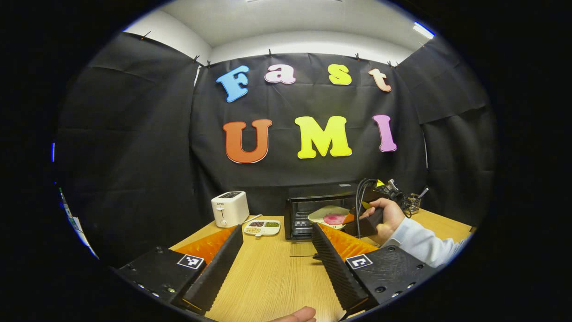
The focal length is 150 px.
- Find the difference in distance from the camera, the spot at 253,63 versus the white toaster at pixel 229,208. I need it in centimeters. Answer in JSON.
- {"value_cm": 32.9}
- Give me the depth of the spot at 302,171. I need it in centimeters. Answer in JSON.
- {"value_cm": 82.8}
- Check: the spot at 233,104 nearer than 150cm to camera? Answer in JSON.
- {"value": true}
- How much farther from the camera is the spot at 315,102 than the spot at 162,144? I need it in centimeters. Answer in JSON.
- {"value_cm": 29.3}
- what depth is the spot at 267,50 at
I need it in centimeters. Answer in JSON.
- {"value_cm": 94.1}
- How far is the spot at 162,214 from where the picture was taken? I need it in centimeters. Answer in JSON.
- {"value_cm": 53.5}
